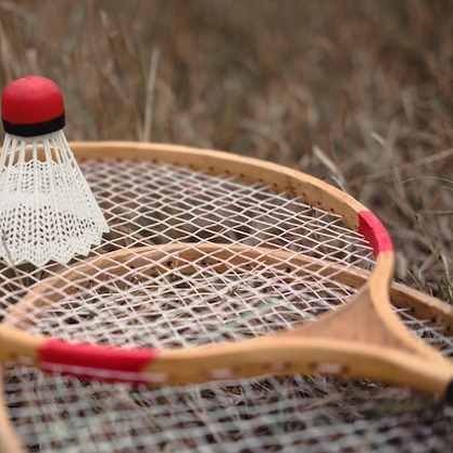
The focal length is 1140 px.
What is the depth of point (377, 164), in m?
0.65
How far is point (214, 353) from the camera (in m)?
0.41
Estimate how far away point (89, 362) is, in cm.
41.4
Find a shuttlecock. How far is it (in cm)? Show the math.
Position in the image: (39, 183)
Endpoints: (30, 76), (46, 263)
Span in pixels = sqrt((46 - 30)^2 + (263 - 76)^2) = 188 px
Actual span ≈ 8.0 cm
Distance from the camera = focal length * actual span / span in pixels = 1140 * 8.0 / 188 = 48.5 cm
